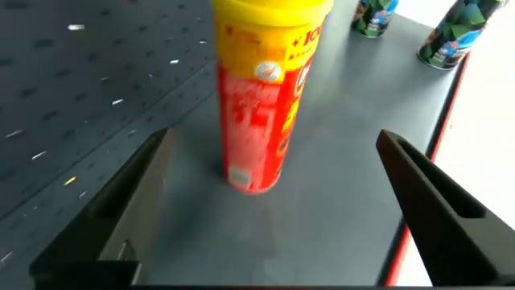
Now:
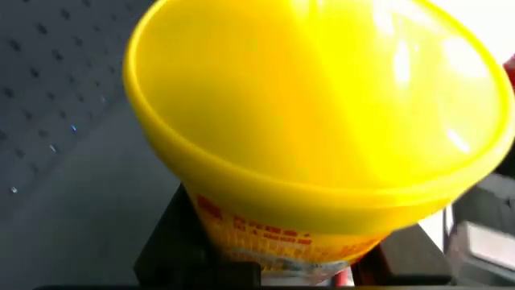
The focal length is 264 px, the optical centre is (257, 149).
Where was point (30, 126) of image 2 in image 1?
[173, 90]
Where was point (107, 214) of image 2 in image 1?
[211, 166]
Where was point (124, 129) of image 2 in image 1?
hidden
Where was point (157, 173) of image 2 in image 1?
hidden
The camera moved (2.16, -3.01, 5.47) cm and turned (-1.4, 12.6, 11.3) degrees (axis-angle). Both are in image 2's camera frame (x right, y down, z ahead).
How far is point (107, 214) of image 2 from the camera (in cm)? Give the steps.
Match in image 1: (211, 166)
Lens distortion: small
Corrected for the turn = (211, 166) rotated by (1.4, -12.6, -11.3) degrees = (152, 176)
Shift in x = 152 - 107 = 45 px
Pixels from centre = 152 - 257 = -105 px
Depth = (focal length · move right - pixels from centre · move ahead) / shift = (264 · 2.16 - (-105) · 5.47) / 45 = (570.24 - (-574.35)) / 45 = 1144.59 / 45 = 25.4 cm
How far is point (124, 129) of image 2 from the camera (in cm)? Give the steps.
Match in image 1: hidden, so can't triangulate
Depth by eye ≈ 30.4 cm
